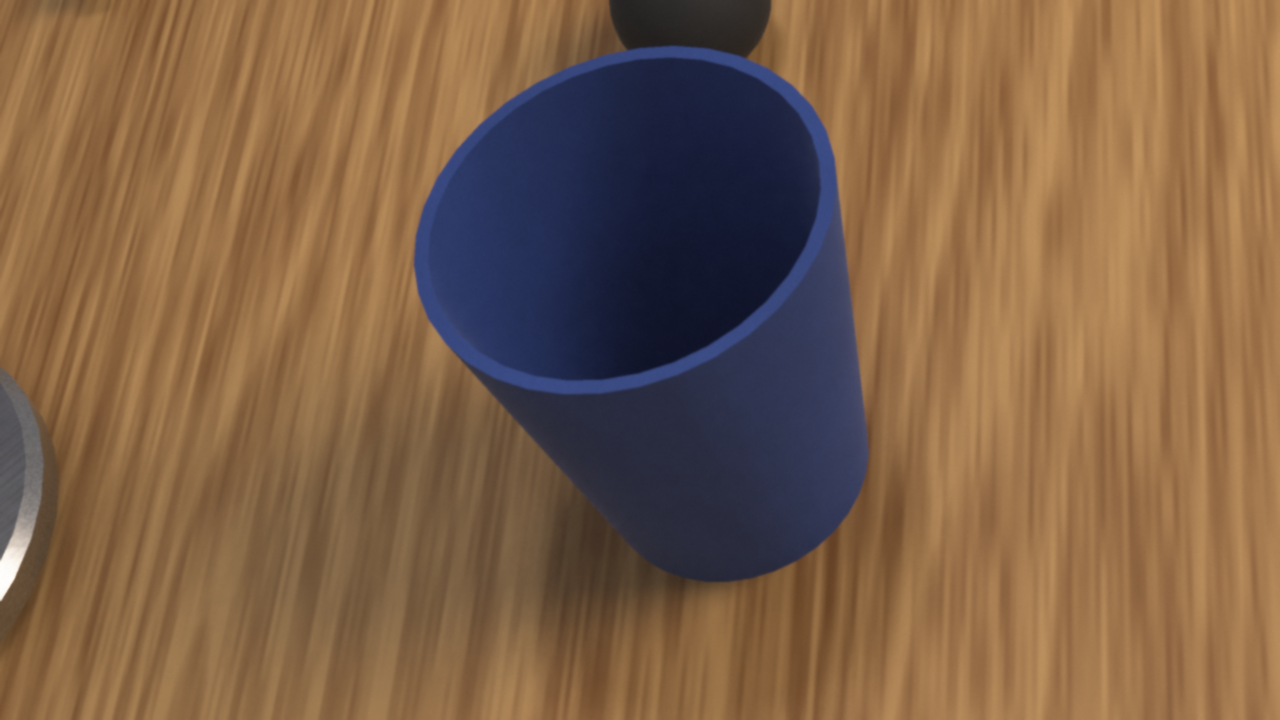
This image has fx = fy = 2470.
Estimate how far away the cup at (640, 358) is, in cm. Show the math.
Real size ≈ 11.1 cm
Edges: (605, 55), (666, 571)
Size in pixels = √((666 − 605)² + (571 − 55)²) = 520 px
Depth = focal length × real size / size in pixels = 2470 × 11.1 / 520 = 52.7 cm
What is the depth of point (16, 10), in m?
0.705
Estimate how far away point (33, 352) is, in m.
0.624
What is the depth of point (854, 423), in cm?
51.1
